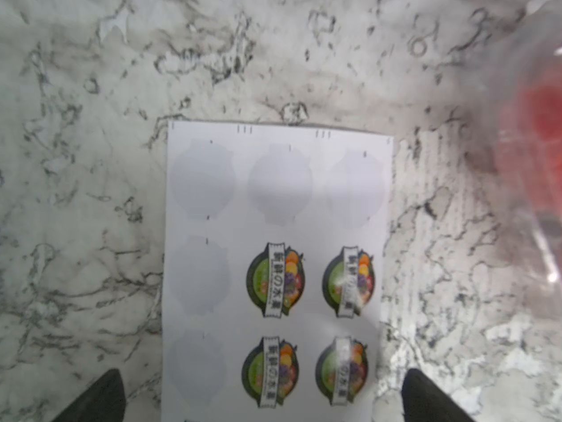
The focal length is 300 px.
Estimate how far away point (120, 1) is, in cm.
9.0
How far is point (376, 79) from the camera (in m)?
0.10
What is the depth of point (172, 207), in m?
0.10
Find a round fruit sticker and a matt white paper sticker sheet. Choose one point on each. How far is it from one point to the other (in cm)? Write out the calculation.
Round fruit sticker: pixel (269, 370), depth: about 10.1 cm
Matt white paper sticker sheet: pixel (278, 196), depth: about 9.7 cm
Gap in the image plane: about 5.5 cm
Depth gap = 10.1 - 9.7 = 0.4 cm
Straight-line distance = sqrt(gap in the image plane^2 + depth gap^2) = sqrt(5.5^2 + 0.4^2) = 5.5 cm
